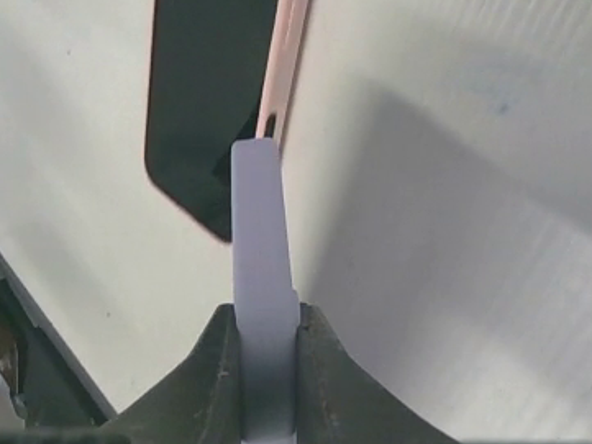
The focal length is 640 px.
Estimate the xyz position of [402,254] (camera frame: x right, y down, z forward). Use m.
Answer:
(0.035, 0.011, 0.209)

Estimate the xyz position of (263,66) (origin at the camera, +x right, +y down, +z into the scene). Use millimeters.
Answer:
(-11, -53, 219)

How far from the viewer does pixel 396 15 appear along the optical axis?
19.0 cm

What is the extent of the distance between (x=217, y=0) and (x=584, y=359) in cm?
16.6

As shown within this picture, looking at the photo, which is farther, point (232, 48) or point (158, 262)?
point (158, 262)

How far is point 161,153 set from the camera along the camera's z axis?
278mm

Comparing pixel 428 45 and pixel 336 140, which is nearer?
pixel 428 45

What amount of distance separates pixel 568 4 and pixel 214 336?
0.115 metres

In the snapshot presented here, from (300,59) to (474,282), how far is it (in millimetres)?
94

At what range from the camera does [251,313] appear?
0.126 metres

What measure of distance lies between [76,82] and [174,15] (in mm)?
117

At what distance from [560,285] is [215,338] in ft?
0.335

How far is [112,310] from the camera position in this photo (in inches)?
14.81

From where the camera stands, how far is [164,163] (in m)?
0.279

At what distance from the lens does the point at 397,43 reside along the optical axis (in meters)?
0.192

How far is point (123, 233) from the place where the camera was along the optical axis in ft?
1.124

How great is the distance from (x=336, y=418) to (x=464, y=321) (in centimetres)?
12.5

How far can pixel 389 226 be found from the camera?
0.210 m

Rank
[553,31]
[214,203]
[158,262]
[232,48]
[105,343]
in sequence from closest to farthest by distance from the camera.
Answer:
1. [553,31]
2. [232,48]
3. [214,203]
4. [158,262]
5. [105,343]

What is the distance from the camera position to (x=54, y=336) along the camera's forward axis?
1.521ft

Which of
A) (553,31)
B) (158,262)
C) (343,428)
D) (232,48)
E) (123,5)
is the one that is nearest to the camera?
(343,428)

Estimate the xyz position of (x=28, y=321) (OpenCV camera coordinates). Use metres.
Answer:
(-0.210, 0.079, 0.493)

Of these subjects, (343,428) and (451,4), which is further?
(451,4)
